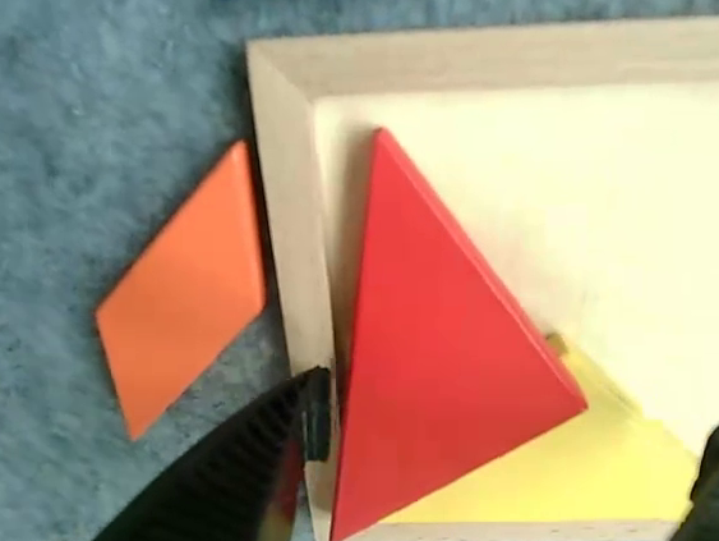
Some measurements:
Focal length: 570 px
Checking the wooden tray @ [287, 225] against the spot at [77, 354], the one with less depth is the wooden tray @ [287, 225].
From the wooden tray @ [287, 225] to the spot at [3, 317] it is seventy-three millimetres.
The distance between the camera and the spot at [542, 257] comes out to one hundred eighteen millimetres.
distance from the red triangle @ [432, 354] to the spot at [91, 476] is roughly ninety-eight millimetres
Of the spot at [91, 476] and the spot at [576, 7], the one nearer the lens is the spot at [576, 7].
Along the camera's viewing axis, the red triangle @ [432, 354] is one hundred thirteen millimetres out.
